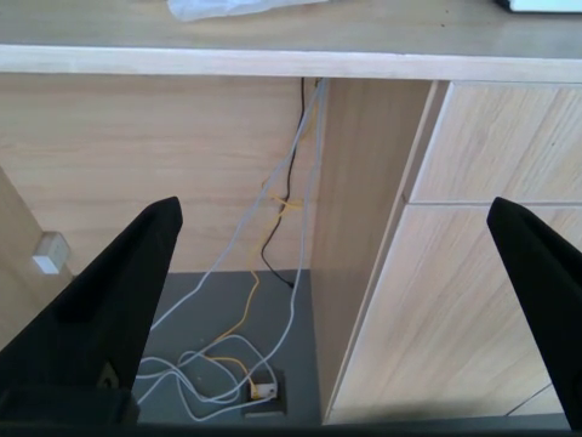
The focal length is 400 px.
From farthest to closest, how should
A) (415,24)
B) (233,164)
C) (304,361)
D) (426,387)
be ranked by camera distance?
(304,361) > (233,164) > (426,387) > (415,24)

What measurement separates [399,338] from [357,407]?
0.310 metres

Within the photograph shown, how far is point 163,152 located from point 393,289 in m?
0.643

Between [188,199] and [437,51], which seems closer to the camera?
[437,51]

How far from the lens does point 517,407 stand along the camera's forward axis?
0.875 m

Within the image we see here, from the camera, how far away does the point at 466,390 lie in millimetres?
770

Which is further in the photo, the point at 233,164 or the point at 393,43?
the point at 233,164

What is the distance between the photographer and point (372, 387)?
719 millimetres

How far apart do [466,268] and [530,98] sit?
0.765ft

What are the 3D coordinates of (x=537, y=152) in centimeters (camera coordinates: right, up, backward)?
(21.8, 5.8, -34.2)

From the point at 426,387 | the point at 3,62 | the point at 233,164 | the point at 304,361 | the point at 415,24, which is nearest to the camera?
the point at 3,62

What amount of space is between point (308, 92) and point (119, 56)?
58.3cm

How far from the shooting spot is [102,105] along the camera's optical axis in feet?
2.721

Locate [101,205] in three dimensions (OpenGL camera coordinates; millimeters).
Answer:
(-487, 31, -1039)

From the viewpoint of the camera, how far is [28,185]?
0.981 metres

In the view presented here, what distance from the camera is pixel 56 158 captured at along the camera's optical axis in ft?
3.038

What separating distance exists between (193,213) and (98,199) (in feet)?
0.766

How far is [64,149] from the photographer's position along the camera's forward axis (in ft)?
2.984

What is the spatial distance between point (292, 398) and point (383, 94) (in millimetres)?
851

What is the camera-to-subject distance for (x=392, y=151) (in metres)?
0.398

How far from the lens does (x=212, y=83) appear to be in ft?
2.606

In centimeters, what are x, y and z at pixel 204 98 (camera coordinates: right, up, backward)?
(-17.6, 24.1, -81.9)

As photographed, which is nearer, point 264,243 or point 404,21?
point 404,21
